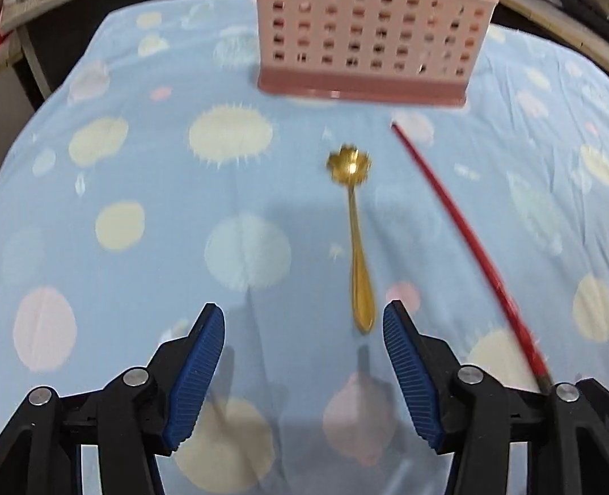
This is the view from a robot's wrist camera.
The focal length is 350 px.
Determine whether point <377, 48> is positioned farther from the camera than point <109, 311>.
Answer: yes
am i right that point <346, 187> is further from camera than point <129, 276>
Answer: yes
Farther one, point <248, 17> or point <417, 175>?
Answer: point <248, 17>
distance camera point <515, 335>
Answer in cm. Round it.
Answer: 17 centimeters
